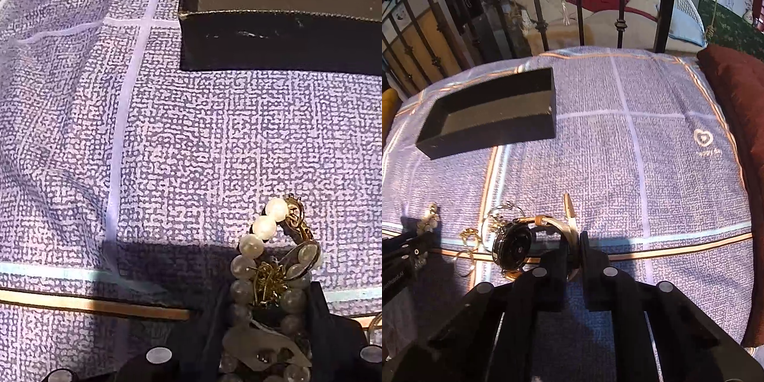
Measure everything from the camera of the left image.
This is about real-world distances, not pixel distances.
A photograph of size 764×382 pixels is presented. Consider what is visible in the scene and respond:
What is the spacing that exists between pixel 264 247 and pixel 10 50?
21.2 cm

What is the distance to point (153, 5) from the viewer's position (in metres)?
0.194

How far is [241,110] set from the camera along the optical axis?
162mm

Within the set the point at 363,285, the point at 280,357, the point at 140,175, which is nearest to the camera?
the point at 280,357

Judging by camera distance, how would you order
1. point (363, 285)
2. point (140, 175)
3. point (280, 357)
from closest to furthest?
1. point (280, 357)
2. point (363, 285)
3. point (140, 175)

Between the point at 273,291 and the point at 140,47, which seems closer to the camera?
the point at 273,291

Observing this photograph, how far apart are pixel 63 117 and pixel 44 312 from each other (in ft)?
0.329

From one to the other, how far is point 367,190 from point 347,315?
0.196 ft

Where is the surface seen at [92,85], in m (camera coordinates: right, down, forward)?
(-0.056, -0.057, 0.173)

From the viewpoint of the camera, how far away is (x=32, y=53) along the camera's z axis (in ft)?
0.639

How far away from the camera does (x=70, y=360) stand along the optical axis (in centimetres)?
13.0

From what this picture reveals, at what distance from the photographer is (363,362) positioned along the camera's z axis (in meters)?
0.066

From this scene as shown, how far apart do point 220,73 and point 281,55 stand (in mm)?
34

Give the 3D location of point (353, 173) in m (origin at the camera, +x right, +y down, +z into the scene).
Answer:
(0.077, -0.009, 0.146)

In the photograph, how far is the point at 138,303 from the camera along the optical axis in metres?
0.137

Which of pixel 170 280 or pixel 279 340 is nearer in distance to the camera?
pixel 279 340

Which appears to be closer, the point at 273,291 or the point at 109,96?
the point at 273,291

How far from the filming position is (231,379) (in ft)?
0.360

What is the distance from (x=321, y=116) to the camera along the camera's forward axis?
0.512 feet

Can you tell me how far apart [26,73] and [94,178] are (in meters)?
0.093

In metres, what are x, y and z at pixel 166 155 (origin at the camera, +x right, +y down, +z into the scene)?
(-0.012, -0.017, 0.156)

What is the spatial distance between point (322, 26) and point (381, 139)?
2.57 inches

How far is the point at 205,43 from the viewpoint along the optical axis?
0.152 metres
